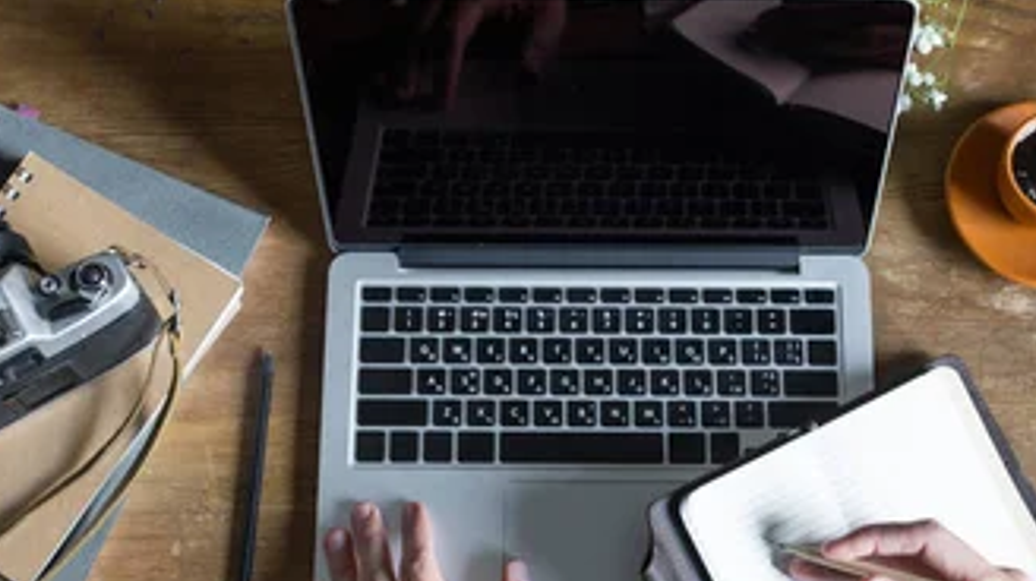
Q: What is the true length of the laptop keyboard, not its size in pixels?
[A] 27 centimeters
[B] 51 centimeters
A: A
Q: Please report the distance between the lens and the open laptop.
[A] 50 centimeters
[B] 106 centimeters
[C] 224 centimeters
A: B
